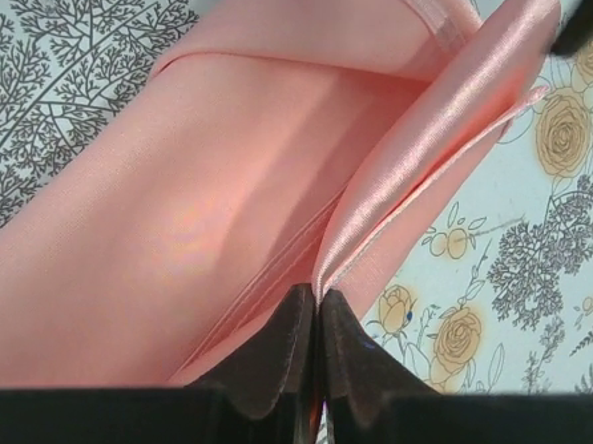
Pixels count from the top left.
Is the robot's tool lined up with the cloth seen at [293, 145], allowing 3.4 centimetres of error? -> Yep.
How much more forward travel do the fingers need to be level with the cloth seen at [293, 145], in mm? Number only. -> 46
